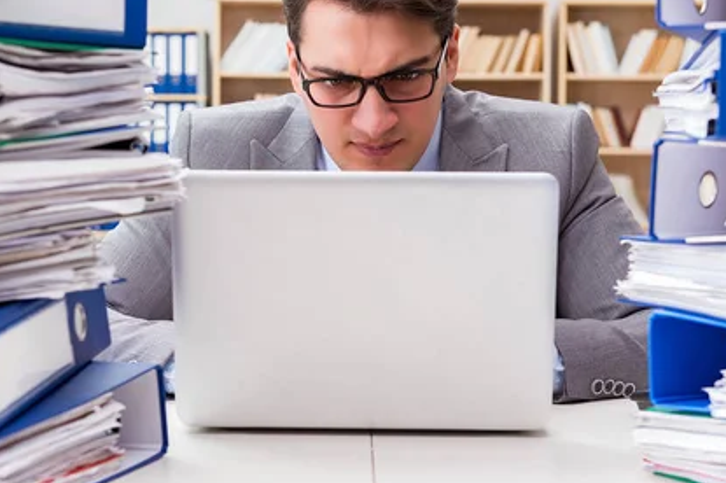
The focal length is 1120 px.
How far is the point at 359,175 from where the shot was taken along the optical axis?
0.98 metres

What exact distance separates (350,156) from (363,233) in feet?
2.81

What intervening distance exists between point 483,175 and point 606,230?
994mm

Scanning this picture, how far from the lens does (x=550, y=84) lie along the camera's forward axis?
5.54 metres

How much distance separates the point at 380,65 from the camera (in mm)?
1716

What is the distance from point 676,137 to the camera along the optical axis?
0.91m

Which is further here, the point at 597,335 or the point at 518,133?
the point at 518,133

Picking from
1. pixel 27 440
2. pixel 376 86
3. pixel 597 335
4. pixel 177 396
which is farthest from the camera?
pixel 376 86

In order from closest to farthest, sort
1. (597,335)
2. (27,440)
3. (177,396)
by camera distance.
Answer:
1. (27,440)
2. (177,396)
3. (597,335)

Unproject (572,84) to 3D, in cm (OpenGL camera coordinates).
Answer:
(106, 79, -567)

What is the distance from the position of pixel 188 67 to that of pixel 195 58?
0.05 meters

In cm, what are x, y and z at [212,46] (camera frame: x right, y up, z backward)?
(-76, 98, -558)

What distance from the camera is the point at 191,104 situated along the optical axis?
5.37 metres

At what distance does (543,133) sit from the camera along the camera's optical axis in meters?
2.00

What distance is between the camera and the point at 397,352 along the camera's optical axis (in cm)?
100

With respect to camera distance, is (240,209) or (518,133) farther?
(518,133)

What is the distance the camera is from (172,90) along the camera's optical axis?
535 cm

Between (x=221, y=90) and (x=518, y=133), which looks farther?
(x=221, y=90)

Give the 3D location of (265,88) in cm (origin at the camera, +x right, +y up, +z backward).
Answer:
(-48, 76, -550)

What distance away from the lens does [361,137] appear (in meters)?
1.78

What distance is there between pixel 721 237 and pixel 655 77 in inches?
185

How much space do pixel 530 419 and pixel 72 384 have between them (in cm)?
41

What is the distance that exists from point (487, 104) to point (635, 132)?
364 cm
